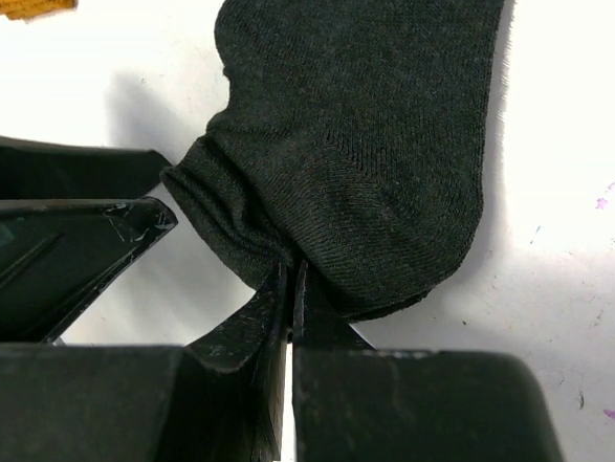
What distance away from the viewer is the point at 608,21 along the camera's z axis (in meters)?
0.084

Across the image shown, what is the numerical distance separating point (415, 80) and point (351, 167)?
0.097 ft

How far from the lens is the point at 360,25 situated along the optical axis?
4.59 inches

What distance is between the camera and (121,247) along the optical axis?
14.4 cm

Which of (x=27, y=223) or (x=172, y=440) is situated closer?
(x=172, y=440)

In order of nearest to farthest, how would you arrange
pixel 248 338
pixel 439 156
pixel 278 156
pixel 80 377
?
1. pixel 80 377
2. pixel 248 338
3. pixel 439 156
4. pixel 278 156

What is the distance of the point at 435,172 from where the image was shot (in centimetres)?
11.2

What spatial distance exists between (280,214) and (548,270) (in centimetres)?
8.1

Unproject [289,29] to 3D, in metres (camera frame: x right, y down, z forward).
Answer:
(-0.006, -0.064, 0.130)

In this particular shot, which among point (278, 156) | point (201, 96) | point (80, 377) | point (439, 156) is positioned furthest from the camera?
point (201, 96)

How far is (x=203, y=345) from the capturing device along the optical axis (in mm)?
79

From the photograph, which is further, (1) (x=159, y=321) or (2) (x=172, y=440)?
(1) (x=159, y=321)

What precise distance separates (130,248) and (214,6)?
0.094 m

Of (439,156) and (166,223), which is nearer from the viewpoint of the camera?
(439,156)

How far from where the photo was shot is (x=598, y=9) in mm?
84

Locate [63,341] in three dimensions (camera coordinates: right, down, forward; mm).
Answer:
(-209, 94, 353)

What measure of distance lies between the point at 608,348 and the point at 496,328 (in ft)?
0.086

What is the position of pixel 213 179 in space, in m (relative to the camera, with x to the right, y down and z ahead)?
(-0.035, -0.019, 0.153)

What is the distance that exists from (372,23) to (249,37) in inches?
1.71

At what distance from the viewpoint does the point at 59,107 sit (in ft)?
0.810

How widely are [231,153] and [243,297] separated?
67 mm

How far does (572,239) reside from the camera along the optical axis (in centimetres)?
9.9

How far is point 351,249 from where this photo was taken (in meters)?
0.122
